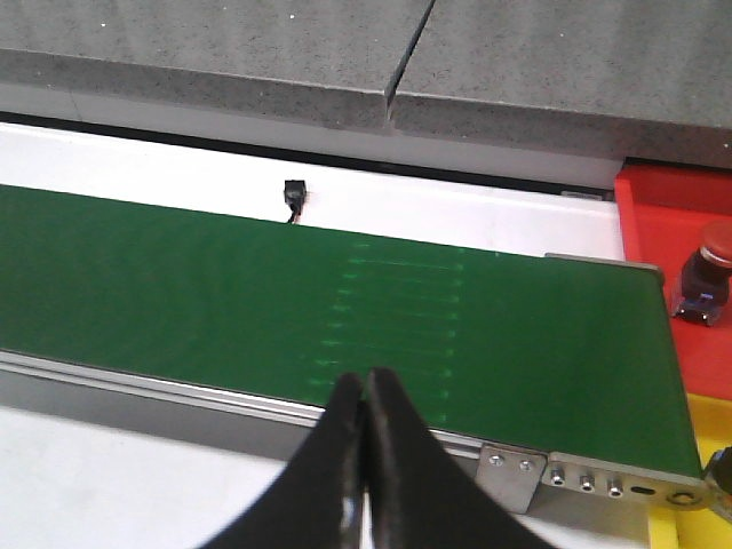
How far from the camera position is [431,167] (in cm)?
58.3

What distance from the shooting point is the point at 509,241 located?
20.06 inches

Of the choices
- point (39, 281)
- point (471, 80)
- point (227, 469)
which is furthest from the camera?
point (471, 80)

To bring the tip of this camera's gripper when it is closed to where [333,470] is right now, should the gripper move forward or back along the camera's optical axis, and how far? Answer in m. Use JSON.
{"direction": "back", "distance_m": 0.039}

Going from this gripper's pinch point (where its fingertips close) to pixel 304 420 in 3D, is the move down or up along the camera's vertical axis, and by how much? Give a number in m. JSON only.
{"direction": "down", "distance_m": 0.058}

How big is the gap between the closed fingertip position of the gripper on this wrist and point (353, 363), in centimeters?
21.8

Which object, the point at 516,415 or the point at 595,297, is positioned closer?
the point at 516,415

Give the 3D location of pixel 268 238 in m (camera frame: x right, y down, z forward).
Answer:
(-0.069, -0.017, 0.411)

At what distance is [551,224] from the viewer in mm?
526

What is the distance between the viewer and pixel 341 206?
1.800ft

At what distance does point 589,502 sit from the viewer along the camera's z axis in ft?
1.116

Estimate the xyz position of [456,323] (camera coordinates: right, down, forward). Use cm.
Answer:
(5.9, 3.9, 35.4)

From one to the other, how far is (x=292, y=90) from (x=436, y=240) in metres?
0.198

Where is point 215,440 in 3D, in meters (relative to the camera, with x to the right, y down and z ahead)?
(-0.094, 0.115, 0.363)

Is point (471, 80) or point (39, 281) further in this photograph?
point (471, 80)

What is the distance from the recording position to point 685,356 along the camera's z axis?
417mm

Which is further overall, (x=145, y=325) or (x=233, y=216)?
(x=233, y=216)

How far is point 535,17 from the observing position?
0.638m

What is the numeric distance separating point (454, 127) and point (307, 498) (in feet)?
1.605

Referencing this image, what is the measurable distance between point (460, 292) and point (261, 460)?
0.555ft

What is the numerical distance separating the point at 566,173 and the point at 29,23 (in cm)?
61.1

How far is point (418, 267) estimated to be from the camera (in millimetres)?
388

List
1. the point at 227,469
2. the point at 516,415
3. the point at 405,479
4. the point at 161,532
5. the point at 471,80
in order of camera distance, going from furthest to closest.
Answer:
the point at 471,80
the point at 227,469
the point at 161,532
the point at 516,415
the point at 405,479

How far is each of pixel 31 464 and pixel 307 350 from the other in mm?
198

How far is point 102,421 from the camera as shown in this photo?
38.1 cm

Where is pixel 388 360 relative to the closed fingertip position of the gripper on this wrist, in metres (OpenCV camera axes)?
(0.012, 0.027, 0.217)

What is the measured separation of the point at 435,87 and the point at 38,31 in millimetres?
446
